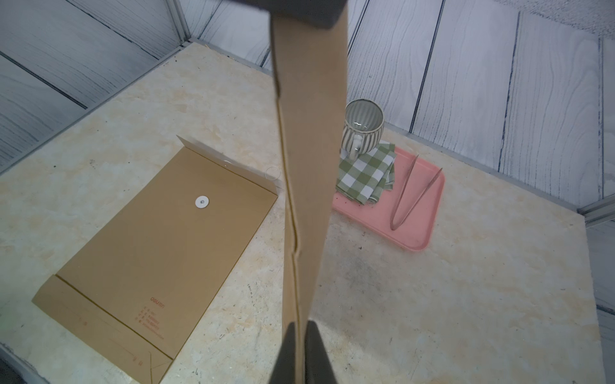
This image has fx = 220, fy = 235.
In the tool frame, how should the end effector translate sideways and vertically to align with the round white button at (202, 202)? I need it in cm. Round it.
20 left, then 10 down

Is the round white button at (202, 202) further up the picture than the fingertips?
yes

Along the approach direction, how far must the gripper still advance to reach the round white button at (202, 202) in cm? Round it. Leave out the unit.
31

